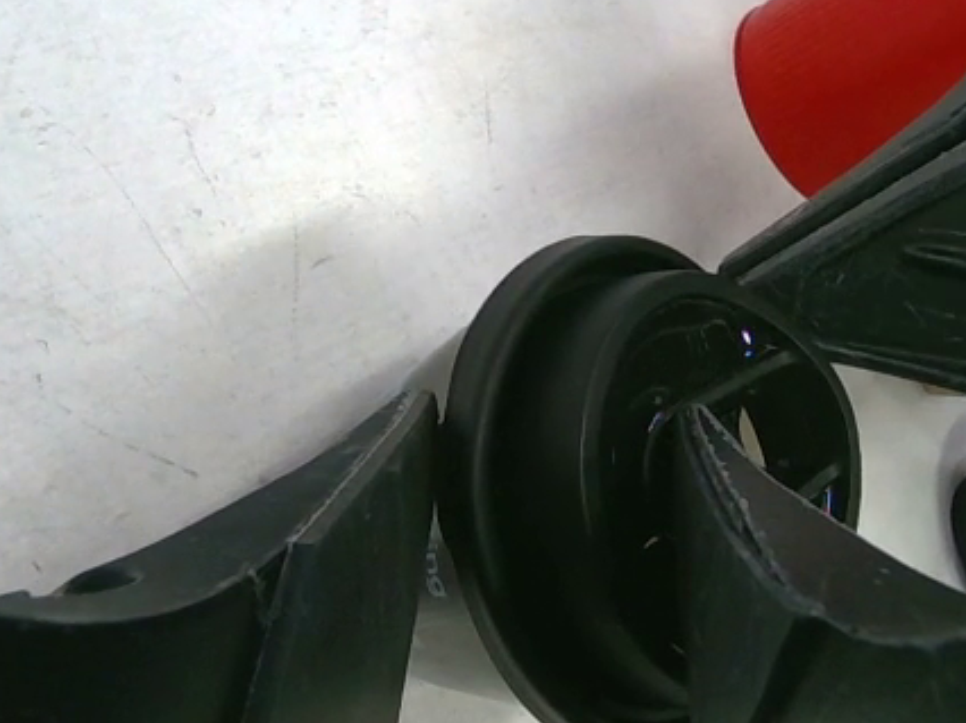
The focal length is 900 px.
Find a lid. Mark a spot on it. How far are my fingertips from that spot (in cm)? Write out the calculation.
Where the fingertips would meet: at (547, 422), depth ~ 14.9 cm
Lid: at (538, 422), depth ~ 13.2 cm
Forward = object depth - fingertip depth = 13.2 - 14.9 = -1.7 cm
Right of the fingertips ~ -0.1 cm
Down from the fingertips ~ -0.2 cm
Total distance = sqrt(forward**2 + right**2 + down**2) = sqrt((-1.7)**2 + (-0.1)**2 + (-0.2)**2) = 1.7 cm
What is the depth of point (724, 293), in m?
0.152
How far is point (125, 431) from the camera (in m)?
0.187
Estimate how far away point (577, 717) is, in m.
0.130
